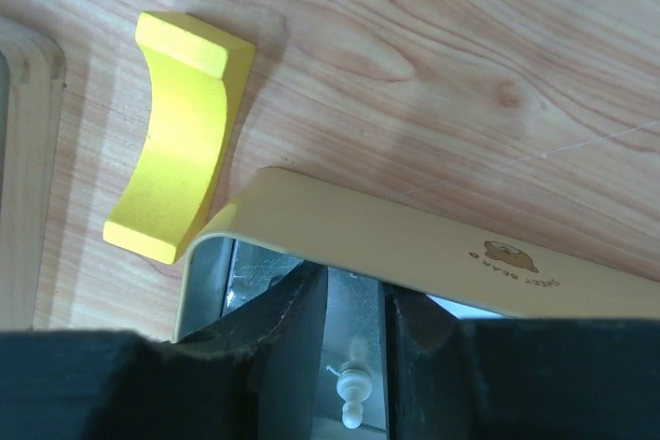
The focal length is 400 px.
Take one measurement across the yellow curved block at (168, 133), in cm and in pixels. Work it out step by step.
Actual span ~ 7.6 cm
Edge pixels: (135, 251), (200, 22)
Apparent span = sqrt((200 - 135)**2 + (251 - 22)**2) = 238 px
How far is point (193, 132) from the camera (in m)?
0.13
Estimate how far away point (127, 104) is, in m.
0.14
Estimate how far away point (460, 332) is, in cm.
3.7
